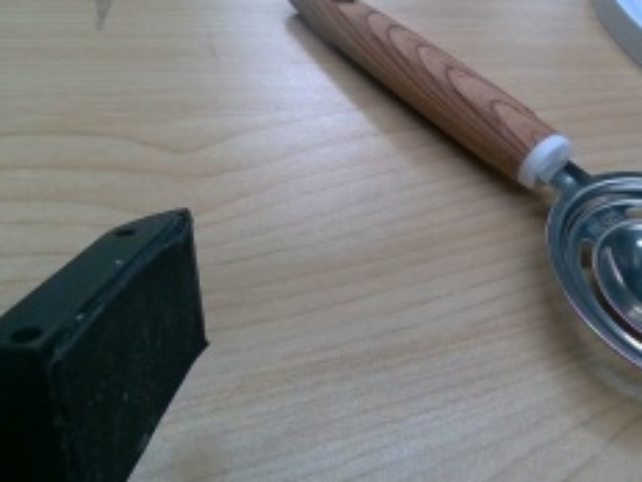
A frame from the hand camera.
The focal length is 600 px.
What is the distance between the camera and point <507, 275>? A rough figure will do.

I'd say 0.15 metres.

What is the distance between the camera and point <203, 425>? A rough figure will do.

I'd say 0.12 metres.

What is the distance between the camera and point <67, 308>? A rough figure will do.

I'd say 0.07 metres.

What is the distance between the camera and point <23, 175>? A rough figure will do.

I'd say 0.16 metres.

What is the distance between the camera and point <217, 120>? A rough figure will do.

I'd say 0.18 metres.

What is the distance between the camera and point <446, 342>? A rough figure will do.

I'd say 0.14 metres.

